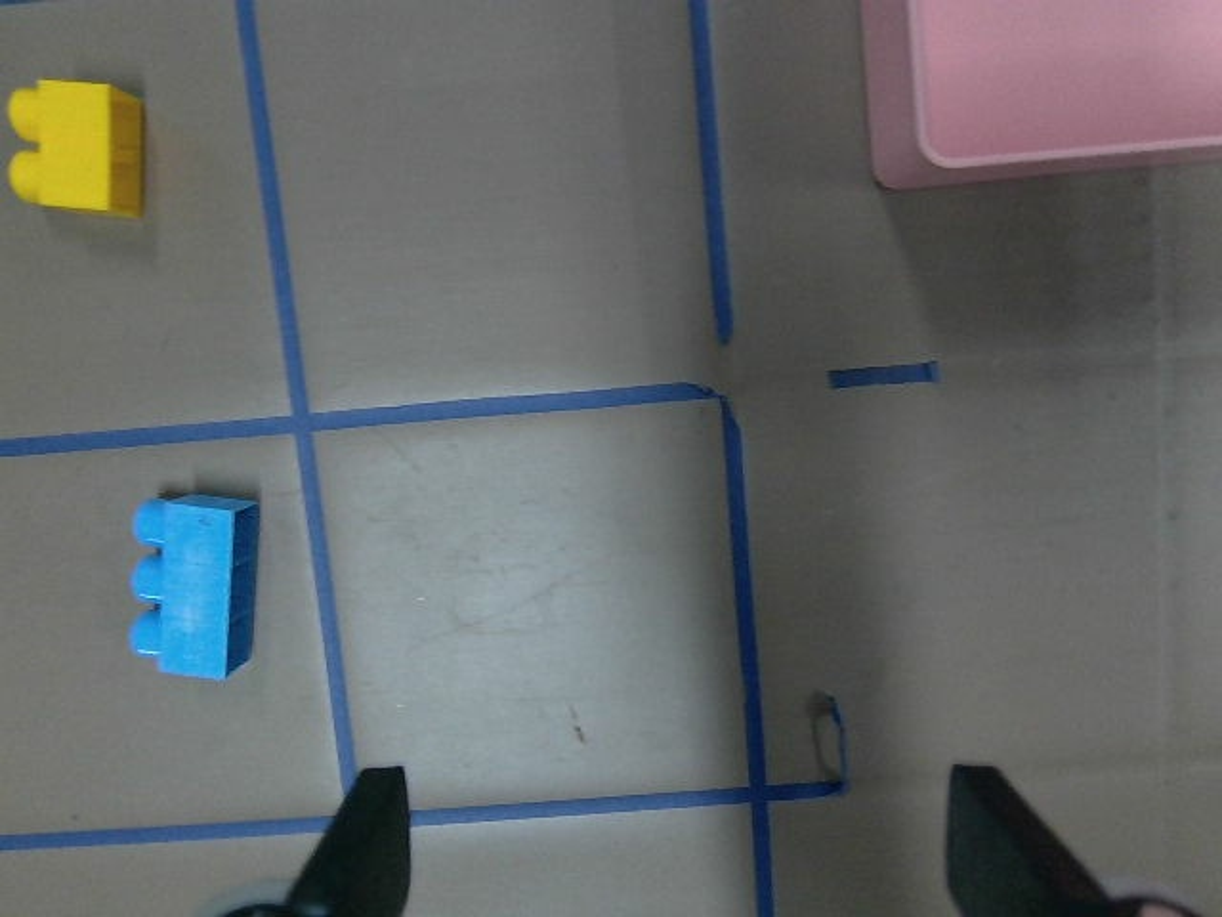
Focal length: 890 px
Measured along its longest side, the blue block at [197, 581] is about 99 millimeters.
